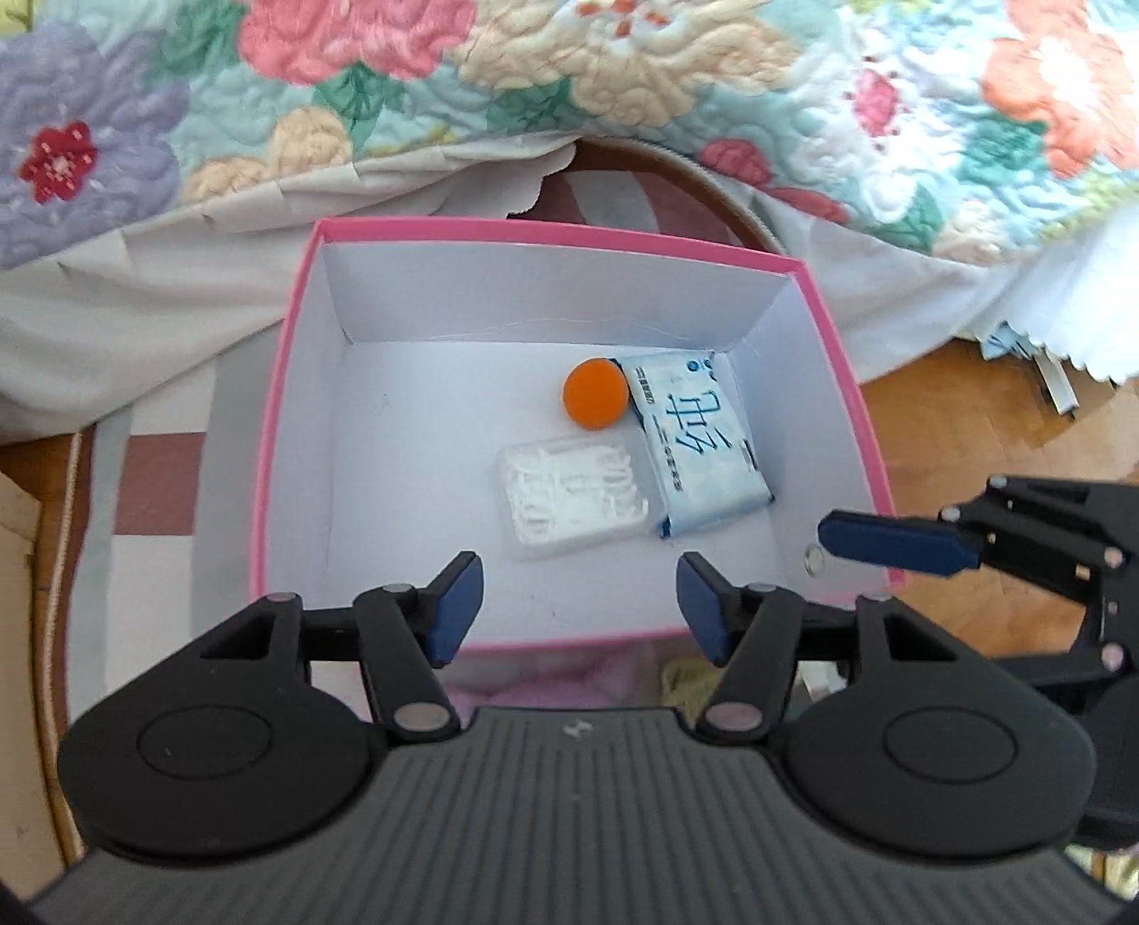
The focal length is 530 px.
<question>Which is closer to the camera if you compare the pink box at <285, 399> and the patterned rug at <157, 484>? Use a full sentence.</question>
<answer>Of the pink box at <285, 399> and the patterned rug at <157, 484>, the camera is closer to the pink box.</answer>
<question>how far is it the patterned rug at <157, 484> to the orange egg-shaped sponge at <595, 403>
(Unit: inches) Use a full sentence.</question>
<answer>Going straight from the patterned rug at <157, 484> to the orange egg-shaped sponge at <595, 403> covers 11.1in.</answer>
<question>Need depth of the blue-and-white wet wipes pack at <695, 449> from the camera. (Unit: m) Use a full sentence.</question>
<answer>The blue-and-white wet wipes pack at <695, 449> is at a depth of 0.321m.</answer>
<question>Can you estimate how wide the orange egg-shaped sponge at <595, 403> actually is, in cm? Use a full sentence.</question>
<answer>A gripper closing on the orange egg-shaped sponge at <595, 403> needs an opening of about 4.1cm.</answer>
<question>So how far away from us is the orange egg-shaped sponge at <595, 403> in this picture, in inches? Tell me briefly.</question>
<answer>The depth of the orange egg-shaped sponge at <595, 403> is 12.3in.</answer>
